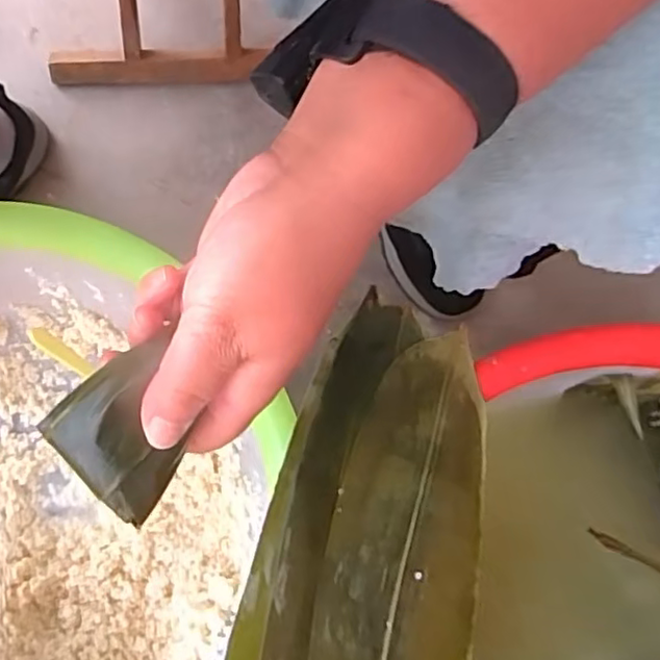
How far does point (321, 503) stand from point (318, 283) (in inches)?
6.64

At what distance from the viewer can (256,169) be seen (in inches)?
9.98

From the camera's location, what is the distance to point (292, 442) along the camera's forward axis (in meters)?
0.360

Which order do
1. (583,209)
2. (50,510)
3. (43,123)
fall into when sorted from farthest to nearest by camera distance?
(43,123), (50,510), (583,209)

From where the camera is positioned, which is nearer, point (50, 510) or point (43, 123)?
point (50, 510)

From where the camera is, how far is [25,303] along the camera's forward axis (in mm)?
428

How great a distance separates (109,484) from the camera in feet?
0.804

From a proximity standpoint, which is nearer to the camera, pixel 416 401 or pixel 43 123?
pixel 416 401

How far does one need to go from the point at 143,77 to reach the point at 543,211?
0.583 metres

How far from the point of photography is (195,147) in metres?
0.771

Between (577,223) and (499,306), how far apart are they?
0.482 metres

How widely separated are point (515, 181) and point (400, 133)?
0.392 feet

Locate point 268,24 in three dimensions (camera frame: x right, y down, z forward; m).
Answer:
(-0.084, -0.379, 0.794)

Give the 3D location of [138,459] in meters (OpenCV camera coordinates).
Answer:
(-0.077, 0.050, 0.247)

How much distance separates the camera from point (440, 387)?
38.7cm

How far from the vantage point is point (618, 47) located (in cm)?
29.1

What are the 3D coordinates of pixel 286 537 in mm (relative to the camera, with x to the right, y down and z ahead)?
(-28, 111, 356)

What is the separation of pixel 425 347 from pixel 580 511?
165 millimetres

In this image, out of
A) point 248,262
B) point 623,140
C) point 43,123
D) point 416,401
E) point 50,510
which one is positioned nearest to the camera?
point 248,262

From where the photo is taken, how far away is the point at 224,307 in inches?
9.08

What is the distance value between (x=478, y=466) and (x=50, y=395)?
28.9 cm

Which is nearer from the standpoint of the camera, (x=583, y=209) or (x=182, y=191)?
(x=583, y=209)

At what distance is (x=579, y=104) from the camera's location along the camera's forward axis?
0.304 metres
